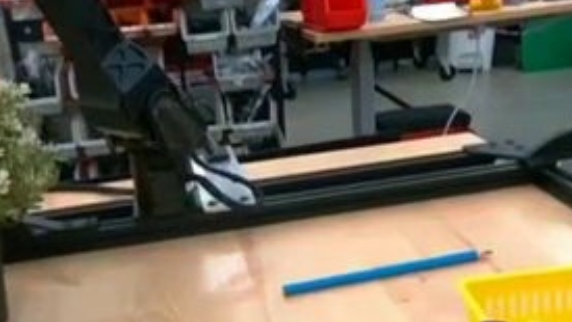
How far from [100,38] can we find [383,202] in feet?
1.002

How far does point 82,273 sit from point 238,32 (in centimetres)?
183.9

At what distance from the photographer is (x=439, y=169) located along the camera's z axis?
2.337ft

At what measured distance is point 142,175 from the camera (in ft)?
2.061

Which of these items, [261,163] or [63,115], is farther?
[63,115]

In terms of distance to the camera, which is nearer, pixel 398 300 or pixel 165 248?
pixel 398 300

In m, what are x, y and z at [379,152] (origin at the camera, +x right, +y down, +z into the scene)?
(0.109, -0.008, 0.802)

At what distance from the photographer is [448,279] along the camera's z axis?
517 mm

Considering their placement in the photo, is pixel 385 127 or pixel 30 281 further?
pixel 385 127

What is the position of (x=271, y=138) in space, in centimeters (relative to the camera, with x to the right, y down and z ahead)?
(-6.0, -8.3, 261.6)

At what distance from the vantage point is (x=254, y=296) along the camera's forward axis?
0.513m

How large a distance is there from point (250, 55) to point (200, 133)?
6.054ft

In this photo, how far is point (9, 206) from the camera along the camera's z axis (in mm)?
420

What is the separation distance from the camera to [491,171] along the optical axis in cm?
68.5

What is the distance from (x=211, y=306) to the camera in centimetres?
50.3

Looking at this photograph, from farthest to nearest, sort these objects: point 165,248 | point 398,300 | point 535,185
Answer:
point 535,185, point 165,248, point 398,300

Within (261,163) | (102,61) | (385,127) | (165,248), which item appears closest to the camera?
(102,61)

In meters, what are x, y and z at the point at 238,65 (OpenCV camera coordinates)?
(-0.173, -0.333, 2.419)

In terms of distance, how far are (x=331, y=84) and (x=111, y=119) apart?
13.458 feet

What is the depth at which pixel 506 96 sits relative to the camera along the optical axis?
4.238 meters

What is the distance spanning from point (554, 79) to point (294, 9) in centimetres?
242.0

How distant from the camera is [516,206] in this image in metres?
0.641

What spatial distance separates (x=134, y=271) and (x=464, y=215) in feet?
1.006
